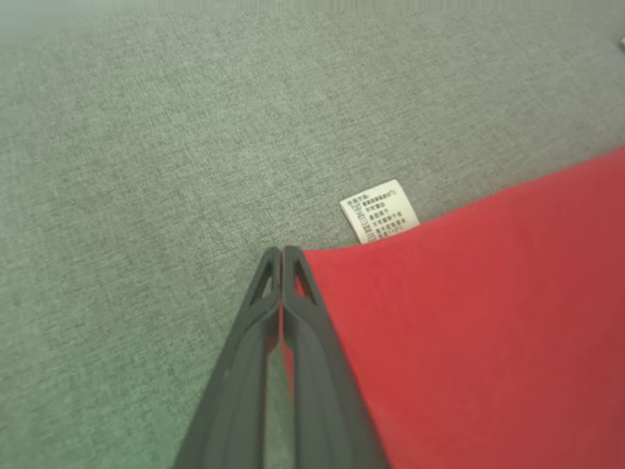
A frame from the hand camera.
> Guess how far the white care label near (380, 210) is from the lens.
Roughly 5 in.
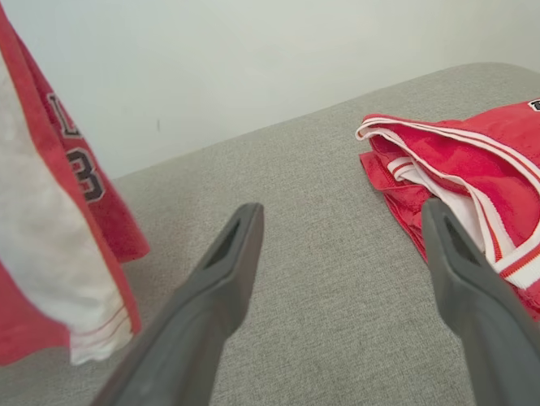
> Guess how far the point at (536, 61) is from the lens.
Roughly 24 in.
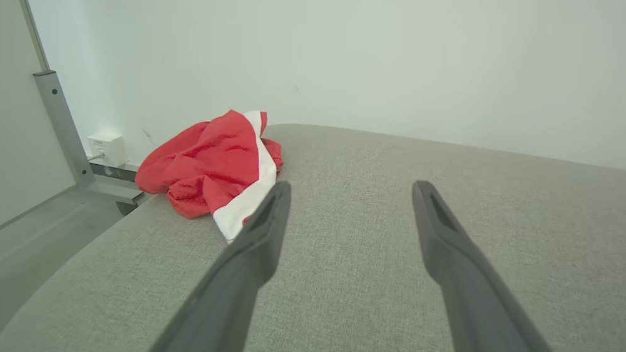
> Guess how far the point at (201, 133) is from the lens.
Roughly 17 in.
